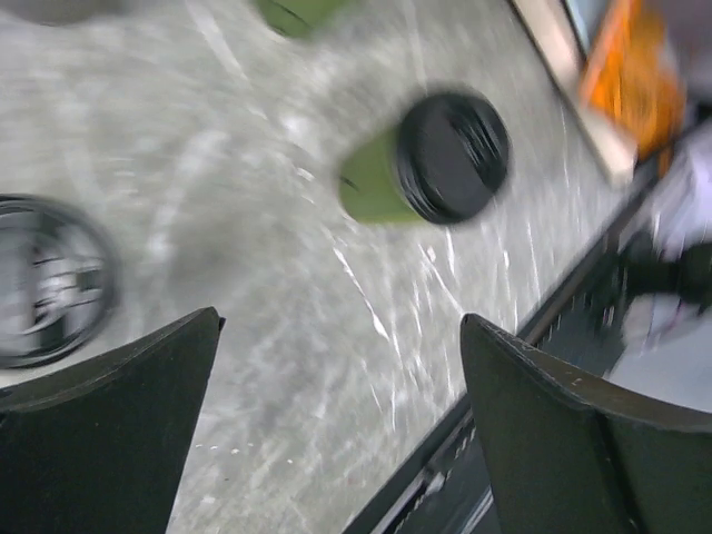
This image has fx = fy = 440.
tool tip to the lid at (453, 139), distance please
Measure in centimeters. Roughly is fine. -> 16 cm.
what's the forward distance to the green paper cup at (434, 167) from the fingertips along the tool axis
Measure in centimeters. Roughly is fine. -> 13 cm.
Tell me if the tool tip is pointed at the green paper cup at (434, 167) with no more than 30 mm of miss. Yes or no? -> No.
